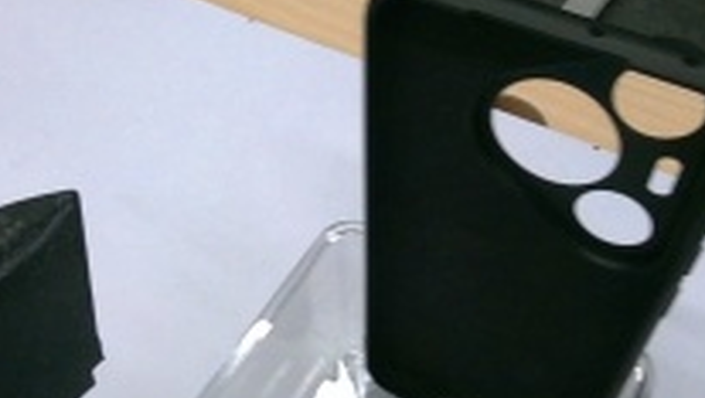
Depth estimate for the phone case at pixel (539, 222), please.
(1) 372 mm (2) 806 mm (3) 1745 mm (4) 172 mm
4
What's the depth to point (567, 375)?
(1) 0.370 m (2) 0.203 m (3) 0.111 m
2
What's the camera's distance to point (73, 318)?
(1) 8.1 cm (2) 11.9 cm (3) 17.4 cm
1
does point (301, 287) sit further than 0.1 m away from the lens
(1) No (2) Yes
2
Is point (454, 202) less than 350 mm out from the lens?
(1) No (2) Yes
2
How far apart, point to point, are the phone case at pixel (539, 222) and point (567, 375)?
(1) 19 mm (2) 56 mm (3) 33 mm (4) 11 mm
2
